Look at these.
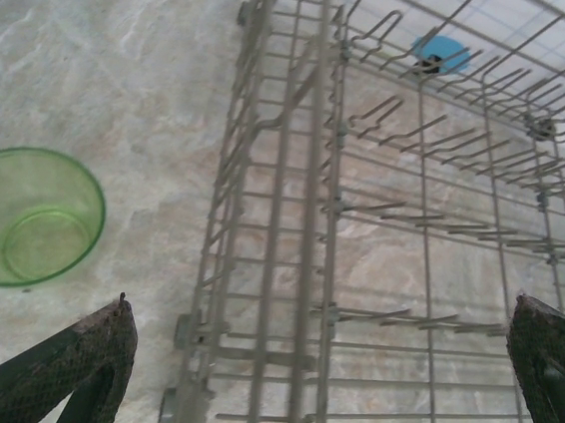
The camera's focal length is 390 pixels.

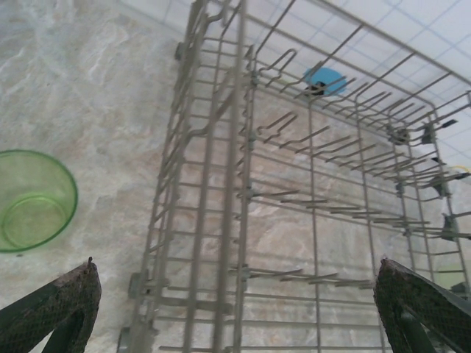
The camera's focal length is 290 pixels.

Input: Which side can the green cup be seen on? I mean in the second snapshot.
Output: left
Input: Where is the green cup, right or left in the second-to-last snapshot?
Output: left
